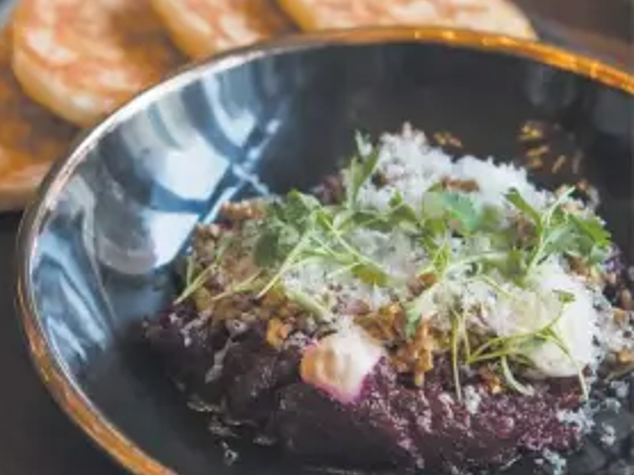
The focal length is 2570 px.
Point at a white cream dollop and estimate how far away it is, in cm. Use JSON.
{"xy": [543, 316], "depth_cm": 61.7}
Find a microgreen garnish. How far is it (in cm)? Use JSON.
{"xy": [411, 263], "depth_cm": 63.1}
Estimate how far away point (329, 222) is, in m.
0.637
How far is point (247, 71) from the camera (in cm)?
70.1
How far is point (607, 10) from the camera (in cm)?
81.5
